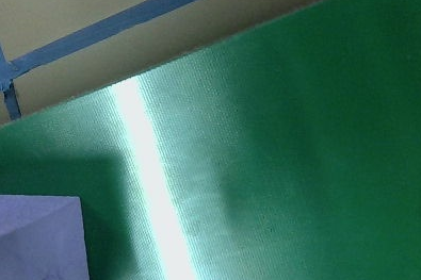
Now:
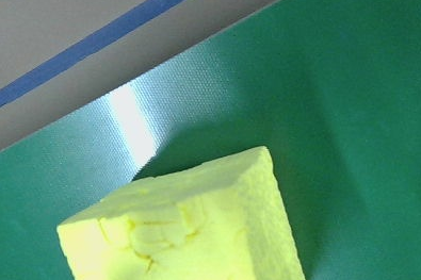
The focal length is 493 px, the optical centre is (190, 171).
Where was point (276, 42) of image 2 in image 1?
[365, 27]
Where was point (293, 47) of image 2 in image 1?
[383, 35]
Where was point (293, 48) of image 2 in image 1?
[383, 36]
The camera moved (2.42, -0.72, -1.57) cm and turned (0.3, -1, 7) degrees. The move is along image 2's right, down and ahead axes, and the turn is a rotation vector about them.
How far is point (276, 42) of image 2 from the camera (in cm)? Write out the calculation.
Match in image 1: (365, 27)
Lens distortion: small
Corrected for the turn = (365, 27) rotated by (-0.3, 1, -7) degrees = (356, 8)
Disparity in x = 356 - 276 = 80 px
Pixels from centre = 356 - 190 = 166 px
Depth = (focal length * move right - pixels from centre * move ahead) / disparity = (493 * 2.42 - 166 * (-1.57)) / 80 = (1193.06 - (-260.62)) / 80 = 1453.68 / 80 = 18.2 cm
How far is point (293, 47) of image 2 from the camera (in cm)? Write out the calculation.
Match in image 1: (383, 35)
Lens distortion: small
Corrected for the turn = (383, 35) rotated by (-0.3, 1, -7) degrees = (375, 14)
Disparity in x = 375 - 293 = 82 px
Pixels from centre = 375 - 190 = 185 px
Depth = (focal length * move right - pixels from centre * move ahead) / disparity = (493 * 2.42 - 185 * (-1.57)) / 82 = (1193.06 - (-290.45)) / 82 = 1483.51 / 82 = 18.1 cm
